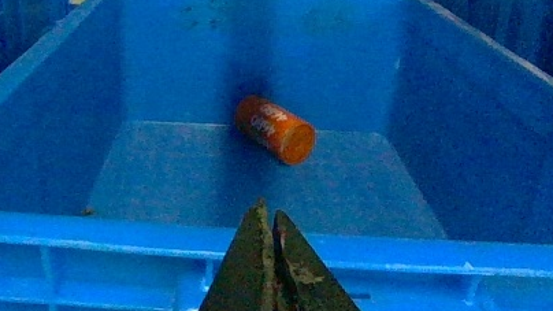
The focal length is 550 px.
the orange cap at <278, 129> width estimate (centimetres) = 4.0
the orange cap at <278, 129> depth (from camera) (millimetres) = 531
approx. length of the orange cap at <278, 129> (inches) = 3.5
